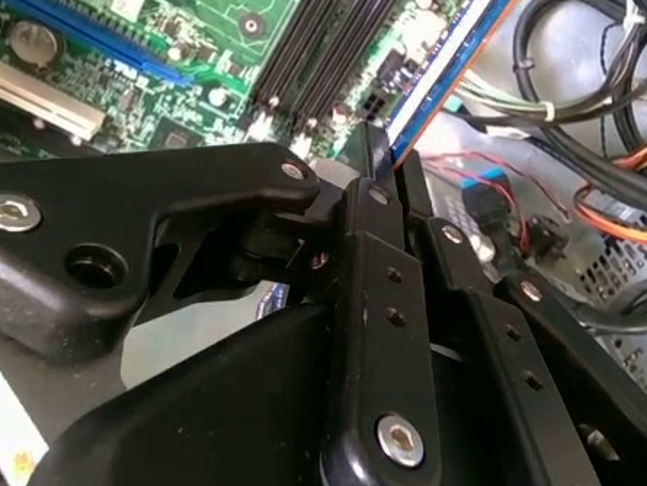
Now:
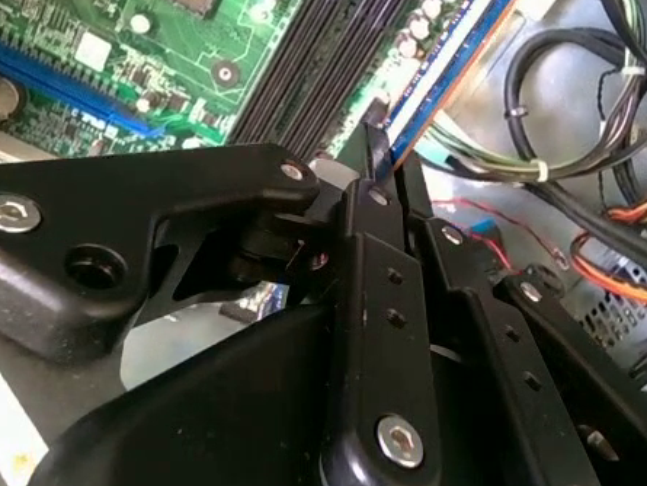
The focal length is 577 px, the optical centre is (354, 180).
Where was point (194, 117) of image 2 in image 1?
[220, 67]
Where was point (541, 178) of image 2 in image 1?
[548, 117]
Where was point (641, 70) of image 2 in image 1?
[642, 19]
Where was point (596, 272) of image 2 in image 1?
[599, 218]
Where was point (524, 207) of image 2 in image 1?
[530, 161]
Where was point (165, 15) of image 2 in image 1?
out of view
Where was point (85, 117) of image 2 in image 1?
[117, 66]
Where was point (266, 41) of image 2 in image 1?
out of view
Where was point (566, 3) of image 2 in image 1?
out of view
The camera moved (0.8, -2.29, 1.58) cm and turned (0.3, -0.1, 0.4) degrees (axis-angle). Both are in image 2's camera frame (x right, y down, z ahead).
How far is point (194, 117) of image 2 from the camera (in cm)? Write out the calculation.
In image 1: (220, 67)
Lens distortion: small
Corrected for the turn = (220, 67) rotated by (-0.3, 0.1, -0.4) degrees = (220, 71)
Shift in y = 71 - 117 = -46 px
Pixels from centre = 71 - 180 = -109 px
Depth = (focal length · move down - pixels from centre · move ahead) / shift = (577 · (-2.29) - (-109) · 1.58) / (-46) = (-1321.33 - (-172.22)) / (-46) = -1149.11 / (-46) = 25.0 cm
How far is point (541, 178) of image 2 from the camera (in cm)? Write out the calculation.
In image 1: (548, 117)
Lens distortion: small
Corrected for the turn = (548, 117) rotated by (-0.3, 0.1, -0.4) degrees = (549, 119)
Shift in y = 119 - 178 = -59 px
Pixels from centre = 119 - 180 = -61 px
Depth = (focal length · move down - pixels from centre · move ahead) / shift = (577 · (-2.29) - (-61) · 1.58) / (-59) = (-1321.33 - (-96.38)) / (-59) = -1224.95 / (-59) = 20.8 cm
